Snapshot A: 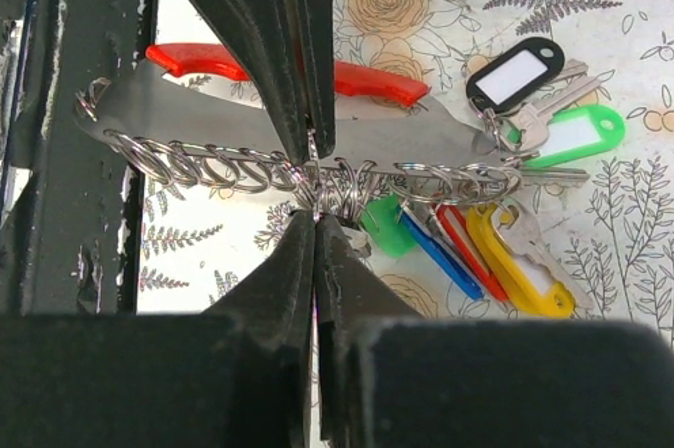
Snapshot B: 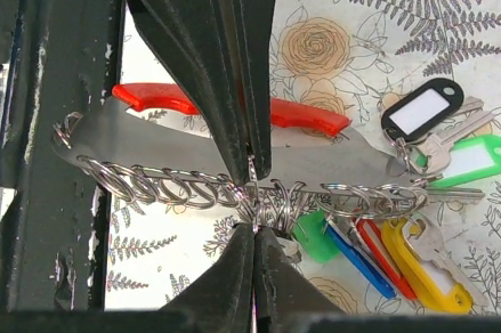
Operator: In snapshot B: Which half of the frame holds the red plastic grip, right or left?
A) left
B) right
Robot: A)
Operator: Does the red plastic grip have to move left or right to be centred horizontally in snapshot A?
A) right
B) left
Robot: A)
